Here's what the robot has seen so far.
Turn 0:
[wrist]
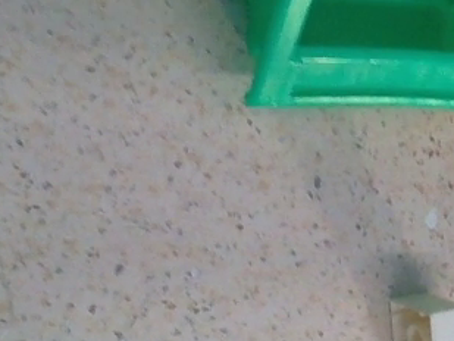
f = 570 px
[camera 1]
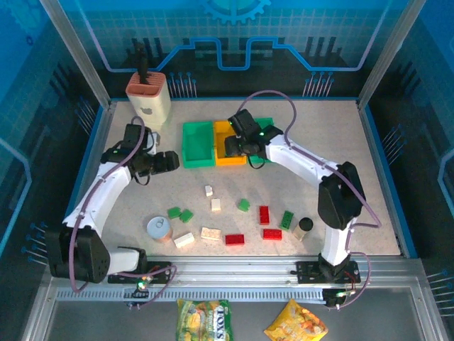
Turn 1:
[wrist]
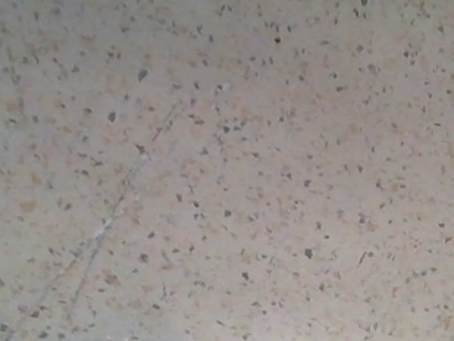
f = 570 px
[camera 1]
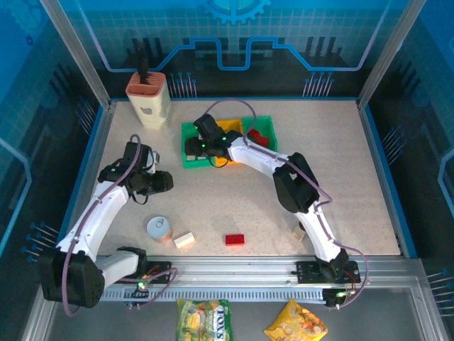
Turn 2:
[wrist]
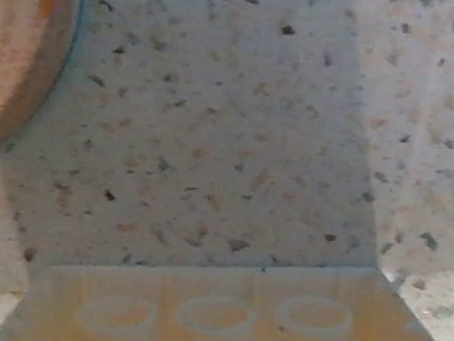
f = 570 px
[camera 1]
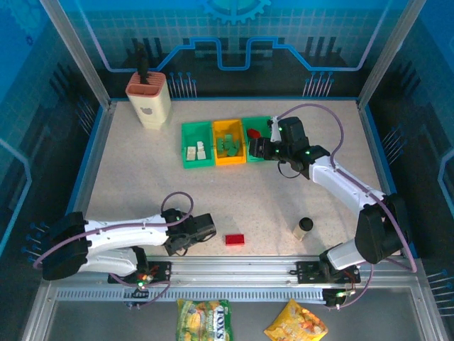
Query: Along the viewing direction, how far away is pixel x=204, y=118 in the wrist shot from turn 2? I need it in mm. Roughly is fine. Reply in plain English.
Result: Approximately 103 mm.
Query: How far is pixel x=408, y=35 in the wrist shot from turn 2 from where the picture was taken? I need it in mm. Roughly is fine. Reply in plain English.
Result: 101 mm or so.
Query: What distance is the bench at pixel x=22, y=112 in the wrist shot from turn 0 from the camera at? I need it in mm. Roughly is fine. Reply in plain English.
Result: I'd say 223 mm.
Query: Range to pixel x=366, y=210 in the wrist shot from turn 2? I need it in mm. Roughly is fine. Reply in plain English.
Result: Estimated at 107 mm.
